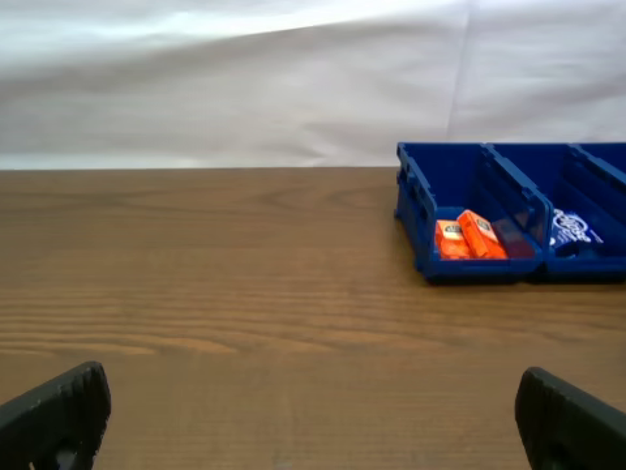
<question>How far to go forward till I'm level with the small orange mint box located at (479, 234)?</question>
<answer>29.4 cm</answer>
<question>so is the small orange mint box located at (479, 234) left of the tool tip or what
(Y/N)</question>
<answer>N</answer>
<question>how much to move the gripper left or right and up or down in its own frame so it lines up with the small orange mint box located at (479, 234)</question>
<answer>14.6 cm to the right, 10.1 cm down</answer>
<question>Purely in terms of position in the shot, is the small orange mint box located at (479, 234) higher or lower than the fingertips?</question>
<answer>higher</answer>
